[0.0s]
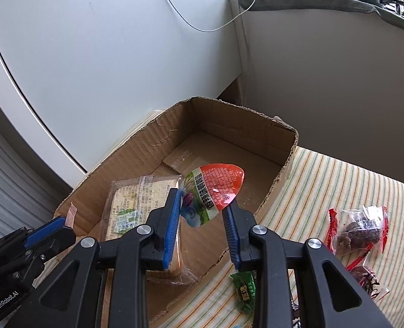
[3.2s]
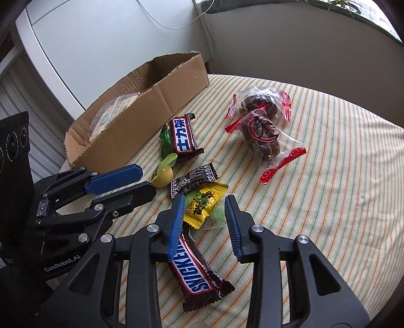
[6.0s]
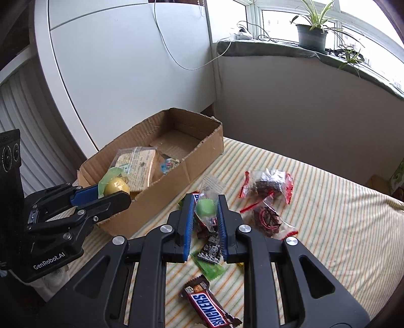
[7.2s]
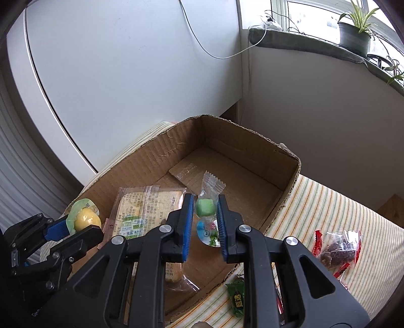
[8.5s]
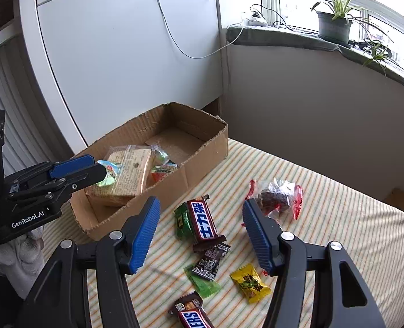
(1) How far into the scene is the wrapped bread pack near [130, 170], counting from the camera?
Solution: 25.7 centimeters
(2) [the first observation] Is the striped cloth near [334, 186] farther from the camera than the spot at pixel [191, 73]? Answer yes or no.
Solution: no
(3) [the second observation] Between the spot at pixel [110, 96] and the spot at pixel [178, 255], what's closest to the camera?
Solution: the spot at pixel [178, 255]
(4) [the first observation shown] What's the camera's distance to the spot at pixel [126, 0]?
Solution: 22.1 centimeters
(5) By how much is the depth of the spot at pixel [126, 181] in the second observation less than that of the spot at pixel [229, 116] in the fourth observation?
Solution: 58.3 centimeters
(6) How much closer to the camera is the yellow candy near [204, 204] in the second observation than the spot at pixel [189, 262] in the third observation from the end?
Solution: 4.3 centimeters
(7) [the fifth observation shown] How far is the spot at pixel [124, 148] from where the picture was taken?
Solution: 28.3 centimeters
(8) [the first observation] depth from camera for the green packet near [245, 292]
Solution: 13.6 centimeters
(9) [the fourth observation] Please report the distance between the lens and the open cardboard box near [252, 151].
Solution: 19.7 centimeters
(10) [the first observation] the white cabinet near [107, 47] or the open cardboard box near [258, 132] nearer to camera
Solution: the open cardboard box
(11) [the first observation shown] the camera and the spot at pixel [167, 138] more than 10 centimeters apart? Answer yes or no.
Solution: yes
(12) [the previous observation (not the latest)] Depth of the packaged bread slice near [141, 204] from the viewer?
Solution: 15.5 centimeters
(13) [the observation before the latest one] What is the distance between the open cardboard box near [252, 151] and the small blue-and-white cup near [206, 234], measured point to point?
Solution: 11.9 centimeters
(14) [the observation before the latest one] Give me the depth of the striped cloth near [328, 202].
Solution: 16.2 centimeters
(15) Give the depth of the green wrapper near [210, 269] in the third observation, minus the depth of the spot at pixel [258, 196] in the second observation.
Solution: 2.5 centimeters
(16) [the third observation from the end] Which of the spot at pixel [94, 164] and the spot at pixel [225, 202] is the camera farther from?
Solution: the spot at pixel [94, 164]
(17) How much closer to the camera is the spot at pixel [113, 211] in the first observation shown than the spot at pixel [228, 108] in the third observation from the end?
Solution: 60.6 centimeters
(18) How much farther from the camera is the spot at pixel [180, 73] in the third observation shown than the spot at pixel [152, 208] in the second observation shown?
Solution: 37.4 centimeters
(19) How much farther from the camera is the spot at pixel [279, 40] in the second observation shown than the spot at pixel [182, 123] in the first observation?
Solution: 15.1 centimeters
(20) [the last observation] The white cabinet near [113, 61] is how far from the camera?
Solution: 33.6 centimeters
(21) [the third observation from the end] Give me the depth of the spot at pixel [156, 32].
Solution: 36.1 centimeters
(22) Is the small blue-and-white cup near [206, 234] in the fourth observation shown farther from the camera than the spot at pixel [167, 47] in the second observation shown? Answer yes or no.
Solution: no
